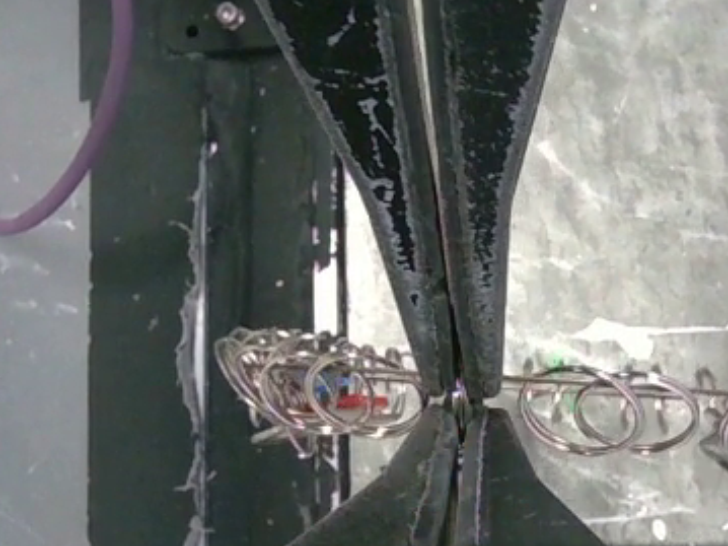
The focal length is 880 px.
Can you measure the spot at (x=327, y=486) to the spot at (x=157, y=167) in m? 0.168 m
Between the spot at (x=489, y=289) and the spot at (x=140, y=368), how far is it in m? 0.324 m
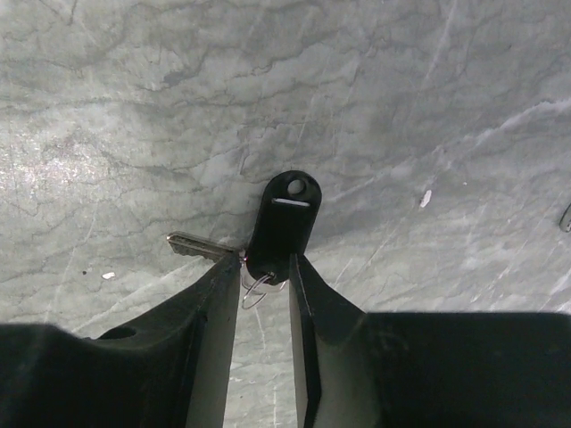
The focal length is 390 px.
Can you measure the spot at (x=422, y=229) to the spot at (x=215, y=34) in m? 0.116 m
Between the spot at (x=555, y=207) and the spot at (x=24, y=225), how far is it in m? 0.222 m
